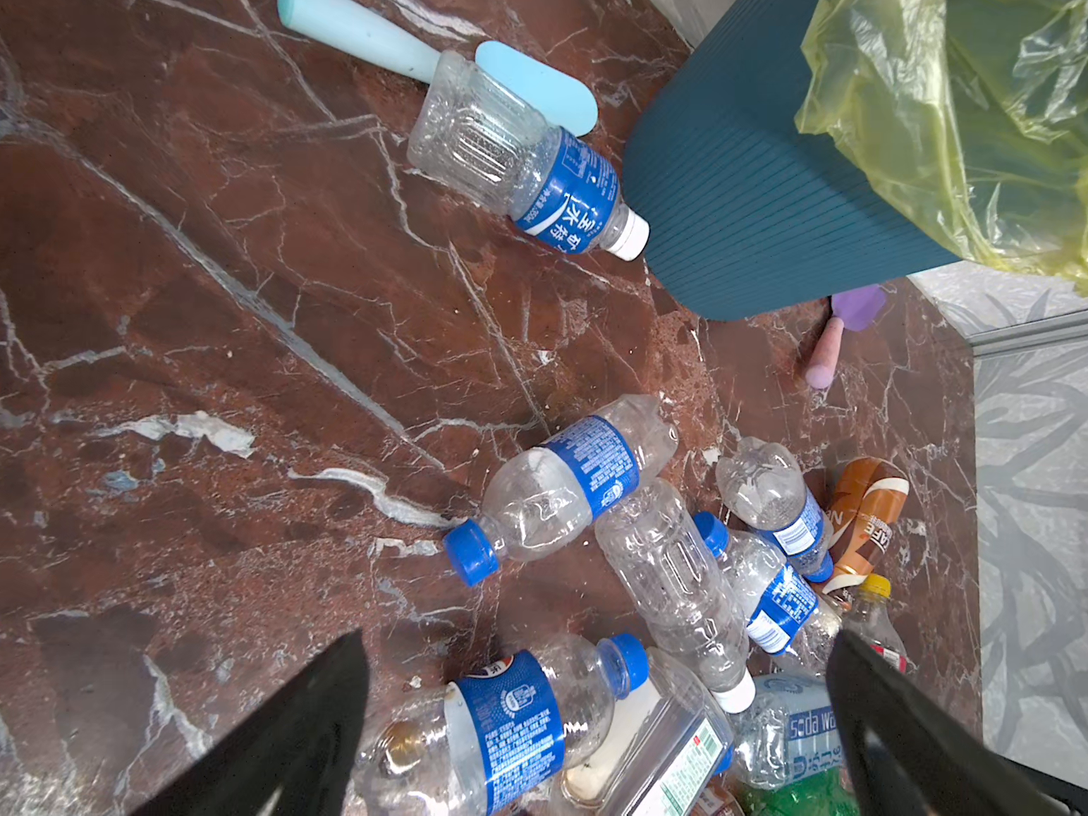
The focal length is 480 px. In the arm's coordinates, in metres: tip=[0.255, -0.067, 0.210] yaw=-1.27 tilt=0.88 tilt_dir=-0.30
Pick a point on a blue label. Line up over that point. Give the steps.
Blue label: pixel (568, 214)
Where the gripper would land: (379, 566)
Gap right in the picture ≈ 0.082 m
Gap up in the picture ≈ 0.196 m
Picture right, in the arm's axes = (cos(yaw), sin(yaw)) = (cos(-1.27), sin(-1.27)) = (0.296, -0.955)
Picture up, in the arm's axes = (-sin(yaw), cos(yaw)) = (0.955, 0.296)
Move = gap right × picture right + gap up × picture up = 0.082 × (0.296, -0.955) + 0.196 × (0.955, 0.296) = (0.211, -0.020) m
Target = tip + move = (0.255, -0.067) + (0.211, -0.020) = (0.466, -0.087) m
Length of the move = √(0.211² + (-0.020)²) = 0.212 m
Lined up before the move (within 0.02 m)? 0.212 ≥ 0.02, so no
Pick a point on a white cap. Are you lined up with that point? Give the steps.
White cap: pixel (737, 697)
Where the gripper would land: (379, 566)
Gap right in the picture ≈ 0.231 m
Gap up in the picture ≈ -0.093 m
Picture right, in the arm's axes = (cos(yaw), sin(yaw)) = (cos(-1.27), sin(-1.27)) = (0.296, -0.955)
Picture up, in the arm's axes = (-sin(yaw), cos(yaw)) = (0.955, 0.296)
Move = gap right × picture right + gap up × picture up = 0.231 × (0.296, -0.955) + (-0.093) × (0.955, 0.296) = (-0.020, -0.248) m
Target = tip + move = (0.255, -0.067) + (-0.020, -0.248) = (0.235, -0.315) m
Length of the move = √((-0.020)² + (-0.248)²) = 0.249 m
Lined up (within 0.02 m)? 0.249 ≥ 0.02, so no
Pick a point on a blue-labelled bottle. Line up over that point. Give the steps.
Blue-labelled bottle: pixel (484, 144)
Where the gripper would land: (379, 566)
Gap right in the picture ≈ 0.024 m
Gap up in the picture ≈ 0.216 m
Picture right, in the arm's axes = (cos(yaw), sin(yaw)) = (cos(-1.27), sin(-1.27)) = (0.296, -0.955)
Picture up, in the arm's axes = (-sin(yaw), cos(yaw)) = (0.955, 0.296)
Move = gap right × picture right + gap up × picture up = 0.024 × (0.296, -0.955) + 0.216 × (0.955, 0.296) = (0.213, 0.041) m
Target = tip + move = (0.255, -0.067) + (0.213, 0.041) = (0.468, -0.026) m
Length of the move = √(0.213² + 0.041²) = 0.217 m
Lined up before the move (within 0.02 m)? 0.217 ≥ 0.02, so no
